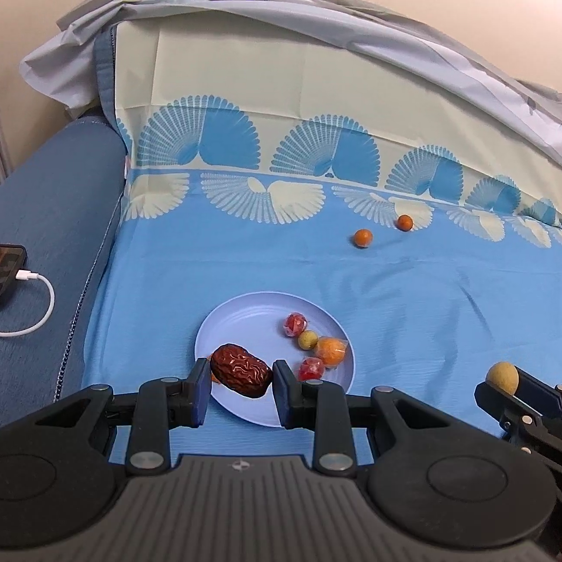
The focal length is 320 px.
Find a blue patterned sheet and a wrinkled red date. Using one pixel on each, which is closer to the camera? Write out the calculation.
Blue patterned sheet: at (484, 283), depth ≈ 53.5 cm
Wrinkled red date: at (244, 373), depth ≈ 13.9 cm
Depths: 13.9 < 53.5
Closer to the camera: wrinkled red date
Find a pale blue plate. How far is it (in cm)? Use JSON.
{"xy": [249, 320], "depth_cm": 43.1}
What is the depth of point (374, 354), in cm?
41.3
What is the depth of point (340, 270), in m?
0.53
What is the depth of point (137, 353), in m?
0.38
